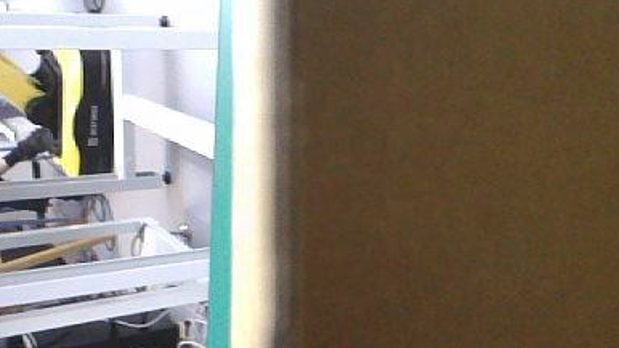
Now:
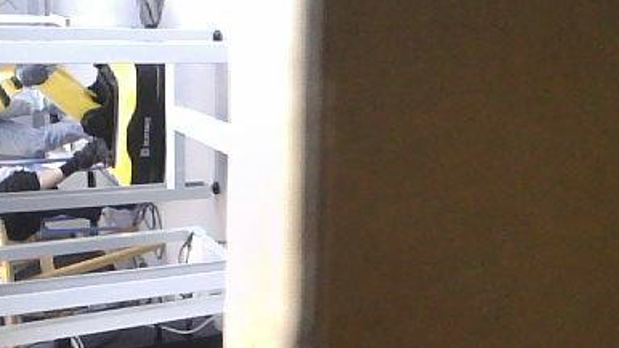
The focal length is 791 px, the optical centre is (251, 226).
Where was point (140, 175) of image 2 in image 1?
[88, 165]
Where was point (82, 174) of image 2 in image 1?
[27, 164]
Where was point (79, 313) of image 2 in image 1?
[29, 309]
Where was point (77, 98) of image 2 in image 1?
[20, 85]
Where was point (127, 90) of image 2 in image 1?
[72, 77]
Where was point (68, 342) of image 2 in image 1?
[19, 339]
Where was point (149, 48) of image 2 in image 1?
[94, 34]
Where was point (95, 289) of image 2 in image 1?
[45, 284]
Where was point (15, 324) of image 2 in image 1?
out of view
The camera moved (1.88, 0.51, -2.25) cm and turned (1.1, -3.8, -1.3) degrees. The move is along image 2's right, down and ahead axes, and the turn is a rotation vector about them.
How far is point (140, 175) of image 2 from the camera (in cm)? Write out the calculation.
Match in image 1: (88, 165)
Lens distortion: small
With the camera's turn undone = (88, 165) rotated by (-1.1, 3.8, 1.3) degrees = (143, 178)
Parallax in x = 143 − 140 = 3 px, too small to triangulate
Estimated depth ≈ 294.9 cm
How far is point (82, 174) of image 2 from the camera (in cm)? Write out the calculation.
Match in image 1: (27, 164)
Lens distortion: small
With the camera's turn undone = (27, 164) rotated by (-1.1, 3.8, 1.3) degrees = (84, 176)
Parallax in x = 84 − 82 = 2 px, too small to triangulate
Estimated depth ≈ 344.3 cm
